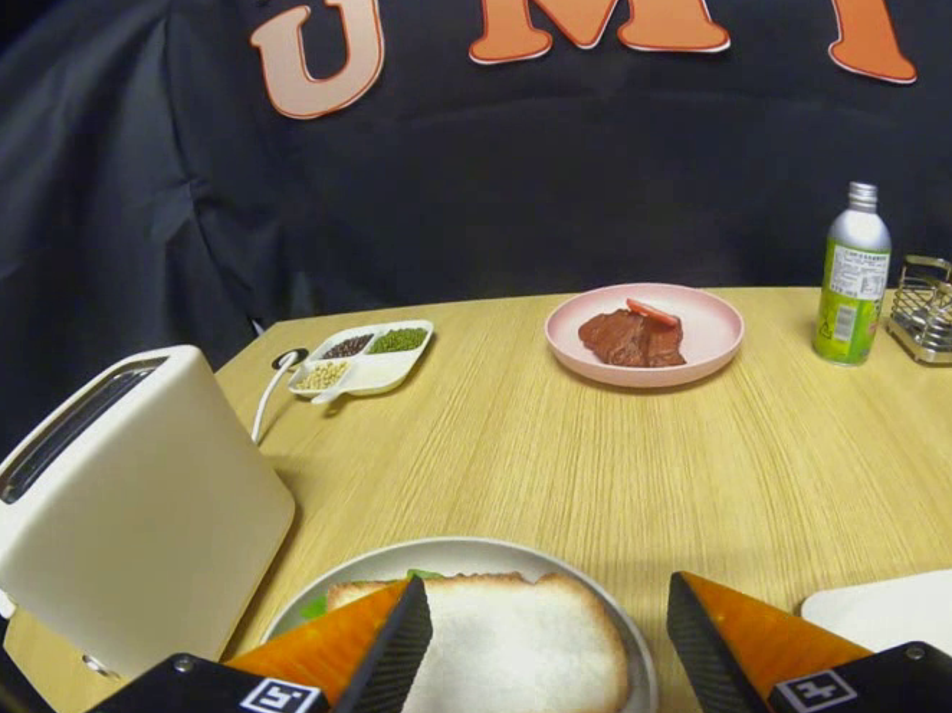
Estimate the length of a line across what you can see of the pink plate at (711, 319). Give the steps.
Physical size: about 20.8 cm
Opposite edges: (547, 335), (742, 335)
Size in pixels = 742 - 547 = 195 px
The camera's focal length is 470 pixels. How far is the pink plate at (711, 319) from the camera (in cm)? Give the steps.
Distance from the camera = focal length * physical size / size in pixels = 470 * 20.8 / 195 = 50.1 cm
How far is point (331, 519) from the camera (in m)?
0.313
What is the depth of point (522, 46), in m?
0.486
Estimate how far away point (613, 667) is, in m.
0.176
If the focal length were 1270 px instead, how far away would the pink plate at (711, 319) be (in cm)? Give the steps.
Distance from the camera = focal length * physical size / size in pixels = 1270 * 20.8 / 195 = 135.5 cm
